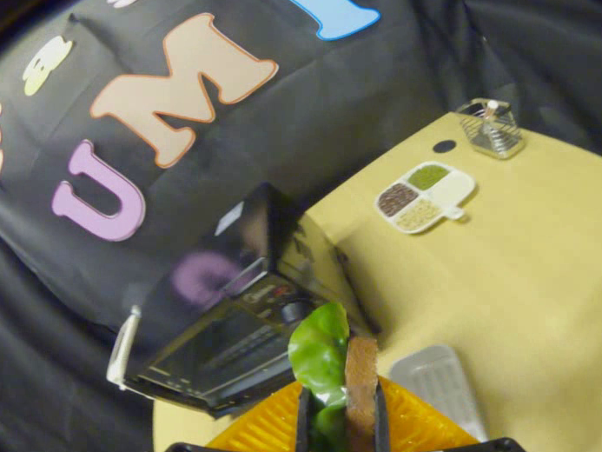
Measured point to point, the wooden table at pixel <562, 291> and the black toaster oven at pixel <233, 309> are 332 mm apart.
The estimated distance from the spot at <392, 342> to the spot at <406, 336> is 19 mm.
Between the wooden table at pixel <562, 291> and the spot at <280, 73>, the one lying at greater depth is the spot at <280, 73>.
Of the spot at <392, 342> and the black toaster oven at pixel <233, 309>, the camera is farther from the spot at <392, 342>.
